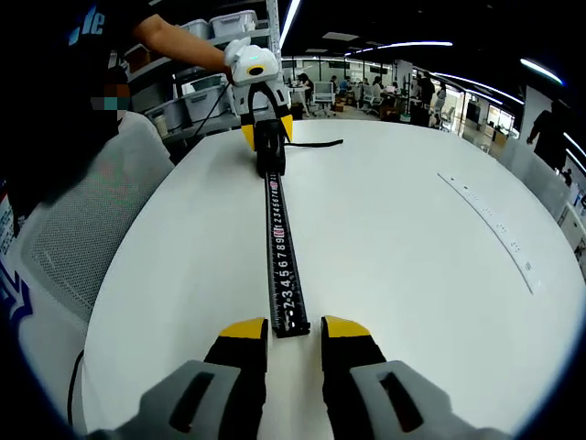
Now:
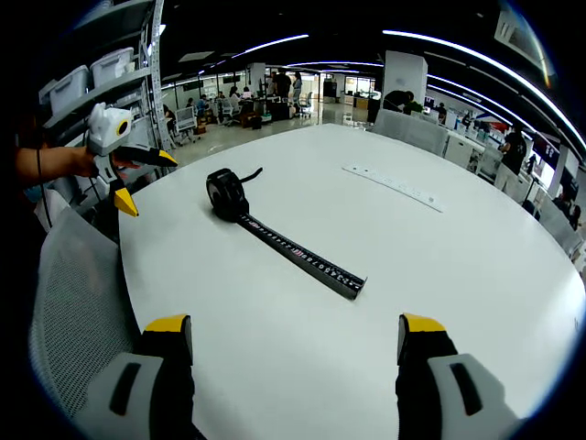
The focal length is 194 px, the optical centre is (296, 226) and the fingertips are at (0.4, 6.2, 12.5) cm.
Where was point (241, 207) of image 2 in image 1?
[273, 164]
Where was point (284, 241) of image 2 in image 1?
[280, 213]
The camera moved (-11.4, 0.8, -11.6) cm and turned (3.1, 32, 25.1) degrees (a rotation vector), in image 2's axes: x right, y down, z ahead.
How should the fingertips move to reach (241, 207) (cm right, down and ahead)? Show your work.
Match in image 1: (273, 164)
Lens distortion: small
Corrected for the turn = (273, 164) rotated by (-3.1, -32, -25.1) degrees = (112, 207)
Shift in x = 112 - 241 = -129 px
Pixels from centre = 112 - 296 = -184 px
Depth = (focal length · move right - pixels from centre · move ahead) / shift = (194 · (-11.4) - (-184) · (-11.6)) / (-129) = (-2211.6 - 2134.4) / (-129) = -4346 / (-129) = 33.7 cm
Right of the camera ≈ -9.8 cm
Down from the camera ≈ -3.4 cm
From the fingertips = (right, down, depth) - fingertips = (-9.8, -3.4, 33.7) - (0.4, 6.2, 12.5) = (-10.2, -9.6, 21.2) cm
Would closing now pinch that exact spot? no
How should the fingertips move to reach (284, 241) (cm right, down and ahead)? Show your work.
Match in image 1: (280, 213)
Lens distortion: small
Corrected for the turn = (280, 213) rotated by (-3.1, -32, -25.1) degrees = (153, 259)
Shift in x = 153 - 284 = -131 px
Pixels from centre = 153 - 296 = -143 px
Depth = (focal length · move right - pixels from centre · move ahead) / shift = (194 · (-11.4) - (-143) · (-11.6)) / (-131) = (-2211.6 - 1658.8) / (-131) = -3870.4 / (-131) = 29.5 cm
Right of the camera = (x - centre x) · depth / focal length = (284 - 296) · 29.5 / 194 = -1.8 cm
Down from the camera = (y - centre y) · depth / focal length = (241 - 226) · 29.5 / 194 = 2.3 cm
From the fingertips = (right, down, depth) - fingertips = (-1.8, 2.3, 29.5) - (0.4, 6.2, 12.5) = (-2.2, -3.9, 17.0) cm
Would closing now pinch that exact spot? no
